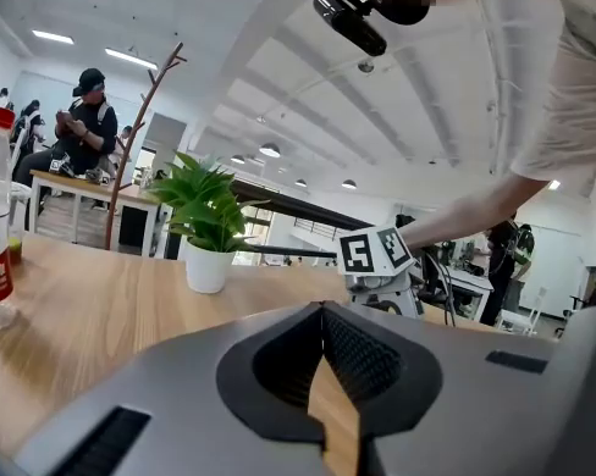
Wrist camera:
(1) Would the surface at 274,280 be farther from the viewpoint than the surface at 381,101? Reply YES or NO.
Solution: NO.
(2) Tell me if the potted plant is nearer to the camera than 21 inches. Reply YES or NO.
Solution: YES.
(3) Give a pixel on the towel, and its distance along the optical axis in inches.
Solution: No towel in view.
